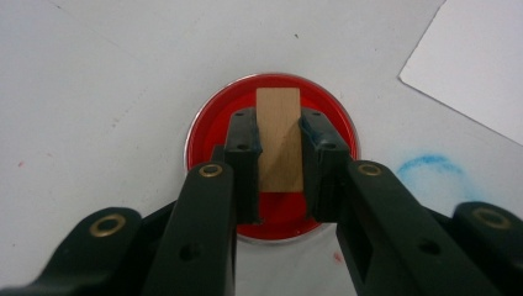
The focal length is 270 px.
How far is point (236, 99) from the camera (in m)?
0.129
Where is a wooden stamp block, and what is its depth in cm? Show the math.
Location: (280, 138)
Edges: (277, 87), (280, 192)
Size in pixels = sqrt((280 - 277)**2 + (192 - 87)**2) = 105 px
True size ~ 4.0 cm
Depth = focal length * true size / size in pixels = 270 * 4.0 / 105 = 10.3 cm
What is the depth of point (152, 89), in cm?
14.6
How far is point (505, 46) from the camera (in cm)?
14.0
